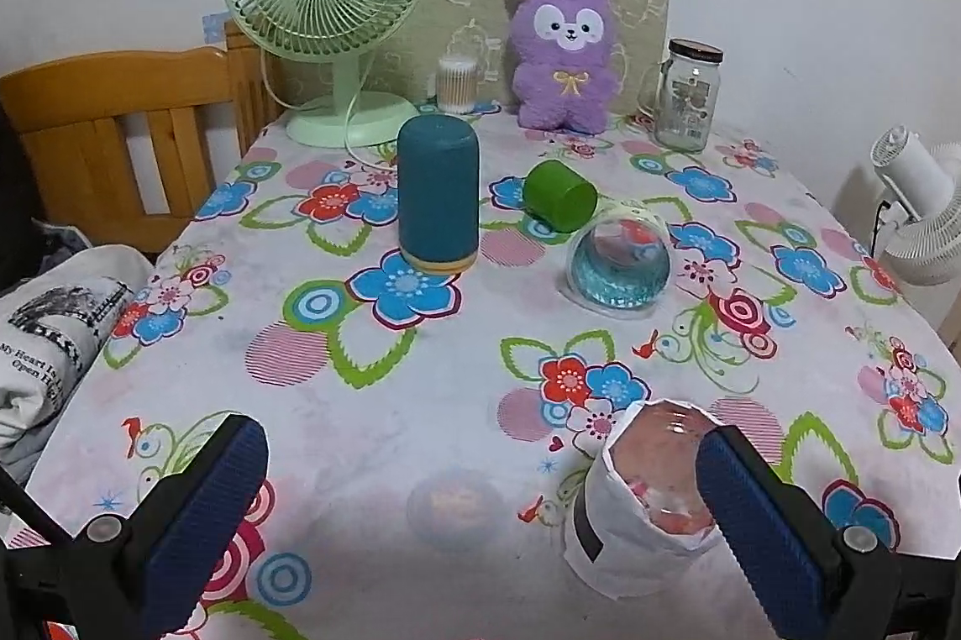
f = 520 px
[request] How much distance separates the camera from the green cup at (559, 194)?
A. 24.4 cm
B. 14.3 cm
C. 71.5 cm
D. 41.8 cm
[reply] D
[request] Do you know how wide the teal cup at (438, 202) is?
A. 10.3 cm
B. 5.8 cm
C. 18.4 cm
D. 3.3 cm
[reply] B
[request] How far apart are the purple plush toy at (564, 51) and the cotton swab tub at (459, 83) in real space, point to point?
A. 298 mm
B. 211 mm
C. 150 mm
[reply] C
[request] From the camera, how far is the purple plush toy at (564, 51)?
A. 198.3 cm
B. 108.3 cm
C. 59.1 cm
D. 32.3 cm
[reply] C
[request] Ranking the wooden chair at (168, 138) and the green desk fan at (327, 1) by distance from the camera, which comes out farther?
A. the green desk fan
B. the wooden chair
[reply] B
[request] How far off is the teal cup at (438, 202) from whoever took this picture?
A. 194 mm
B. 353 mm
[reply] B
